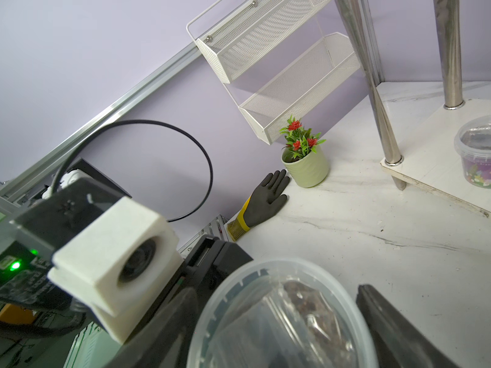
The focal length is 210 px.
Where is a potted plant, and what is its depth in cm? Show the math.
Pixel: (304, 159)
Opposite edges: (299, 121), (308, 187)
Size in the image = sqrt((308 - 299)^2 + (187 - 121)^2) = 67 px
Actual size ≈ 16.0 cm
Depth = focal length * actual size / size in the image = 210 * 16.0 / 67 = 50.1 cm
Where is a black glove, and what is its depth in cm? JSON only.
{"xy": [267, 201], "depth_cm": 57.4}
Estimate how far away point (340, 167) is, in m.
0.542
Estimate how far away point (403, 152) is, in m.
0.381
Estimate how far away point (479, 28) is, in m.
0.459
